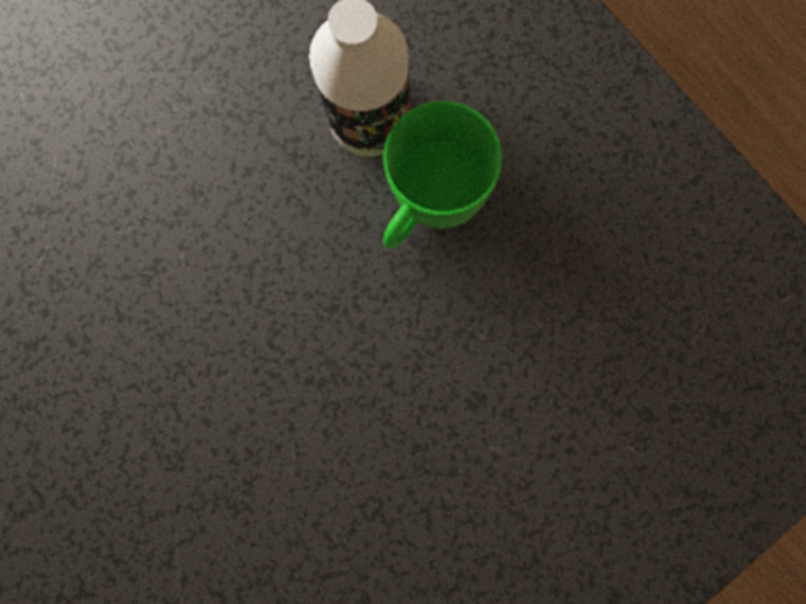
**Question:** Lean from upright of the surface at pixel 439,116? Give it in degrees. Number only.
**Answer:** 4

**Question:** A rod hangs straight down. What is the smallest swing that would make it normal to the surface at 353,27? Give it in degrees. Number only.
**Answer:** 0

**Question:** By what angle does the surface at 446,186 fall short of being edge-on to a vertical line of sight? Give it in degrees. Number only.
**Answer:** 90

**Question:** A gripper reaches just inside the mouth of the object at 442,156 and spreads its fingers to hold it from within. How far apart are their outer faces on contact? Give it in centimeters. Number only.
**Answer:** 8

